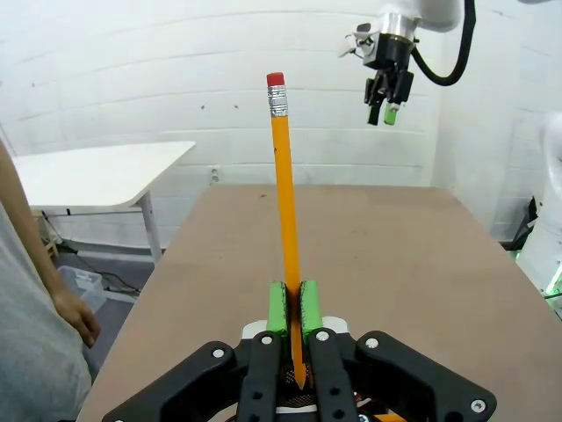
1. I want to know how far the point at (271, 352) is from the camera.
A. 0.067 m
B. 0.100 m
B
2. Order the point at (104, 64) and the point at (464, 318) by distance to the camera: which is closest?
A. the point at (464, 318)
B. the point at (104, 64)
A
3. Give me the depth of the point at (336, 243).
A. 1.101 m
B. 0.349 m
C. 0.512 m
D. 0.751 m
C
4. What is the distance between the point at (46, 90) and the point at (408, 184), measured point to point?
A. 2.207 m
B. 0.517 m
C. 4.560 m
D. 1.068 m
A
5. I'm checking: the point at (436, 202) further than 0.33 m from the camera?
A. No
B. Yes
B
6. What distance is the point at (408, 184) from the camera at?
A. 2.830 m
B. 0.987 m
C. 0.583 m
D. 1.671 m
D
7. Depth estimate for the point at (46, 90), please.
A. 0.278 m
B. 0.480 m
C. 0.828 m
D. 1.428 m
D
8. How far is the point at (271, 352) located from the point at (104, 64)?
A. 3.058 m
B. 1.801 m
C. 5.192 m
B
